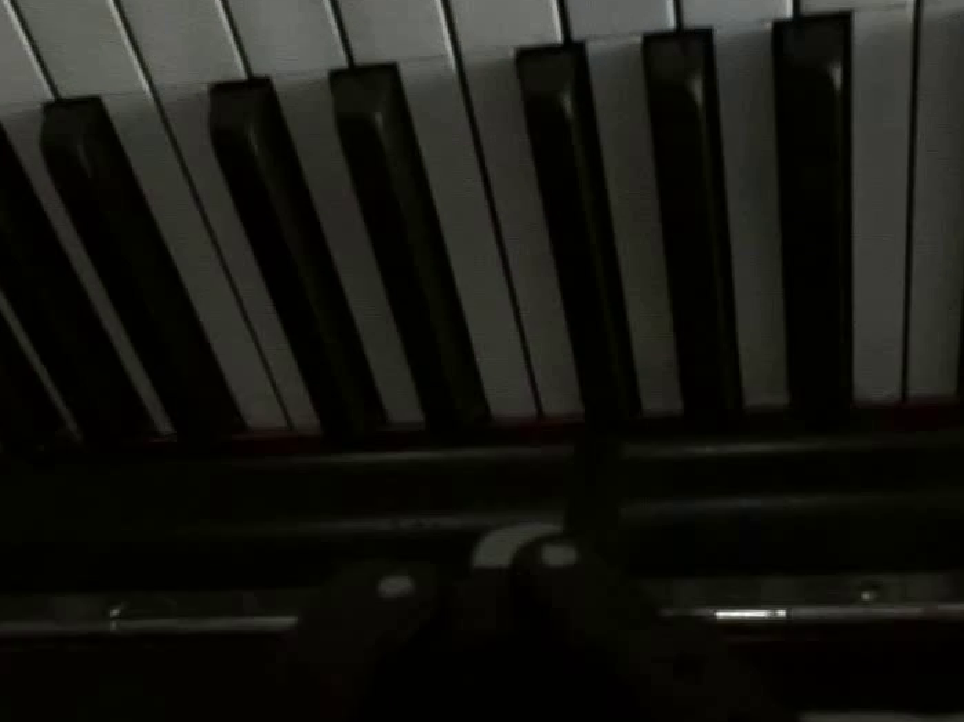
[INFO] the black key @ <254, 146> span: 9.1 cm
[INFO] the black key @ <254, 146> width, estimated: 1.6 cm
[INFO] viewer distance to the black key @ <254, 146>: 22.0 cm
